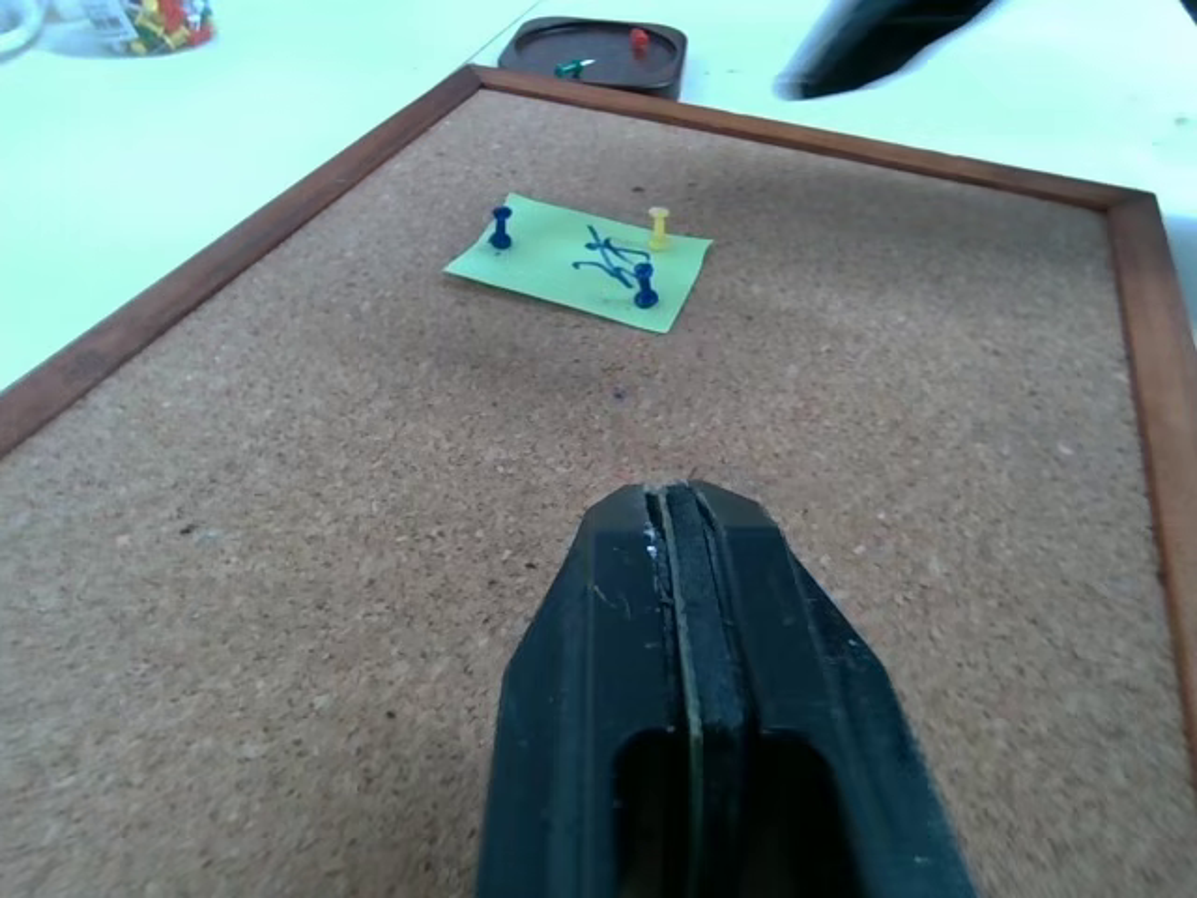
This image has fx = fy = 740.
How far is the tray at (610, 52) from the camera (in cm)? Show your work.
Real size ≈ 9.0 cm
Edge pixels: (514, 35), (683, 65)
Apparent size = √((683 - 514)² + (65 - 35)²) = 172 px
Distance from the camera = focal length × real size / apparent size = 740 × 9.0 / 172 = 38.7 cm
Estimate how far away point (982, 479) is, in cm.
17.9
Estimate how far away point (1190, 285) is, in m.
0.247
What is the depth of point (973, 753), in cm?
13.4
